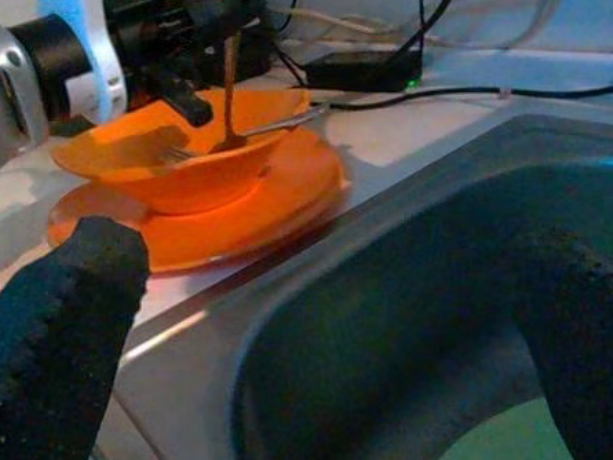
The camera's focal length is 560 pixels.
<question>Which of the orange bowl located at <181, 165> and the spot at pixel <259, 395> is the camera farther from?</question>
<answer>orange bowl located at <181, 165></answer>
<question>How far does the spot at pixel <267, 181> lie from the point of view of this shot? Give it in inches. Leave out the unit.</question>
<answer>17.0</answer>
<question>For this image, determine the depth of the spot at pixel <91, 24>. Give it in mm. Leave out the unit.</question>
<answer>238</answer>
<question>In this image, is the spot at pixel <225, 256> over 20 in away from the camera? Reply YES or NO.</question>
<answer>NO</answer>
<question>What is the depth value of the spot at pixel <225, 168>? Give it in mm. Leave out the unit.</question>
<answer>367</answer>
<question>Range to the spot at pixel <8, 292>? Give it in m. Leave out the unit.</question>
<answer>0.072</answer>
